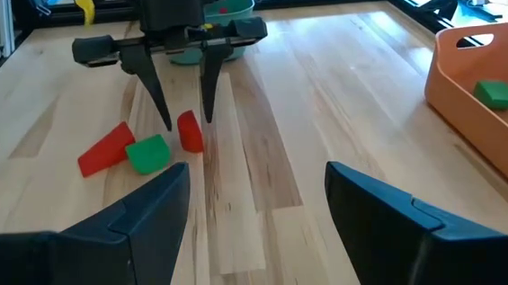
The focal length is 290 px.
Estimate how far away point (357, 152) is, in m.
0.311
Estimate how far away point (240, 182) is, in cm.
28.7
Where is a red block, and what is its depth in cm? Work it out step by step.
Position in the image: (106, 154)
Opposite edges: (83, 174), (131, 134)
Apparent span = √((131 - 83)² + (174 - 134)²) = 62 px
Physical span ≈ 6.3 cm
Distance = focal length · physical span / apparent span = 290 · 6.3 / 62 = 29.5 cm
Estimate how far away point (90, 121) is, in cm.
35.9
